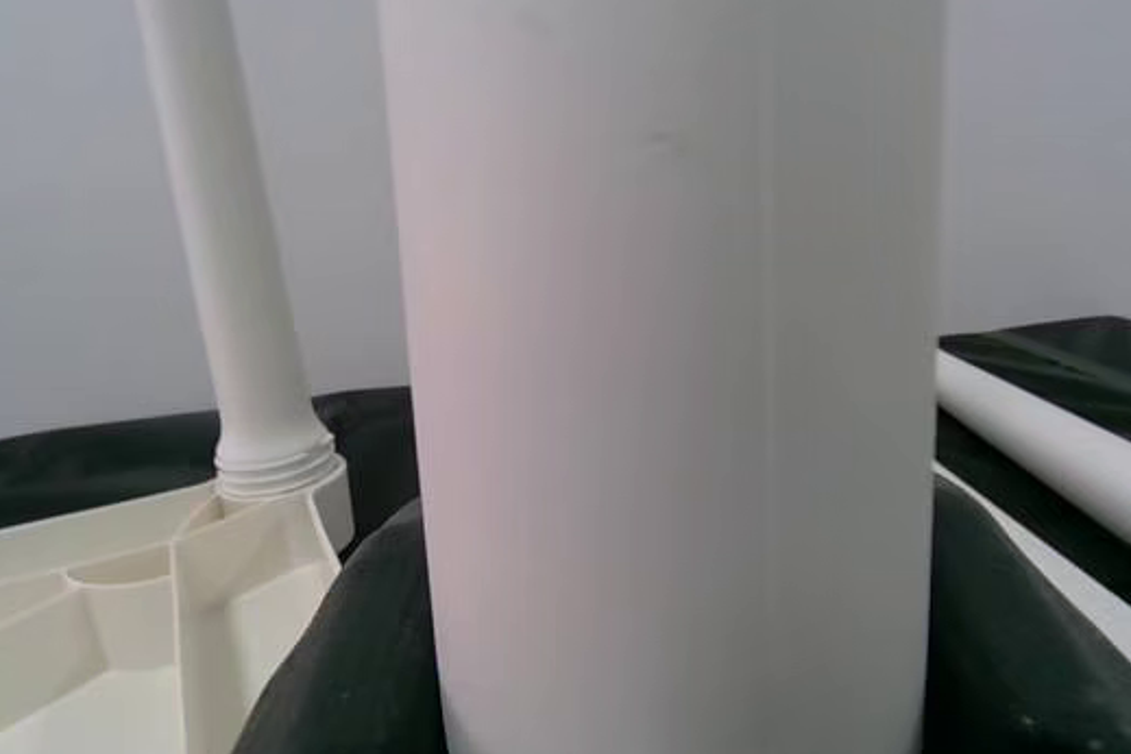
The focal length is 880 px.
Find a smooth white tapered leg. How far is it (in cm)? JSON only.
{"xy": [663, 118], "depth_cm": 5.2}
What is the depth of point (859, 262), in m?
0.06
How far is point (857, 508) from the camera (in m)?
0.06
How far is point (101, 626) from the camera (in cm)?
31.6
